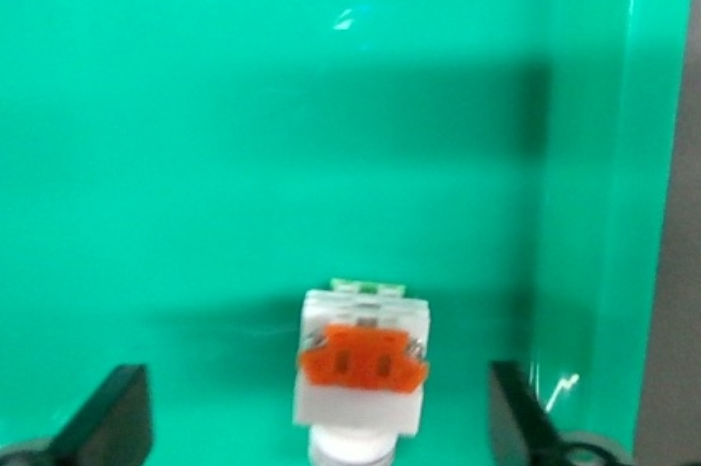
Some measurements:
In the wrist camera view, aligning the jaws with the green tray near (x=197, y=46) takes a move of 3.6 cm left and 9.5 cm up.
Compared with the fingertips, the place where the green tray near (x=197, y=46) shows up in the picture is higher.
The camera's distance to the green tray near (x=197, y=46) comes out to 18.2 cm.
